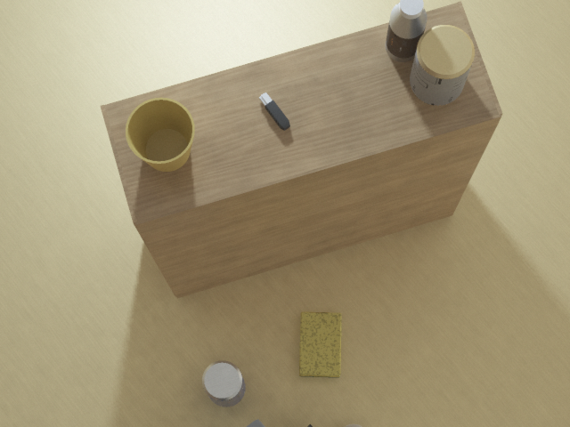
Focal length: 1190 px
Operator: Determine whether the cup @ (161, 133) is positioned farther from the camera than the surface at (215, 366).
Robot: No.
Operator: Depth of the bottle @ (405, 29) from the viewer, in metres?
Robot: 1.53 m.
Operator: Does the can @ (442, 65) fall at a range of less than 1 m from the camera?
Robot: No.
Operator: how much further back is the surface at (442, 222) compared to the surface at (383, 103)
(in metres)
Robot: 0.52 m.
Operator: Estimate depth: the surface at (291, 172). (in metres)
Robot: 1.59 m.
Operator: Let me know the depth of the surface at (300, 374). (in metres)
Robot: 2.04 m.
Operator: Find the depth of the surface at (311, 337). (in metres)
Robot: 2.05 m.
Operator: How far from the camera would you say the surface at (484, 17) is, in metres?
Robot: 2.22 m.
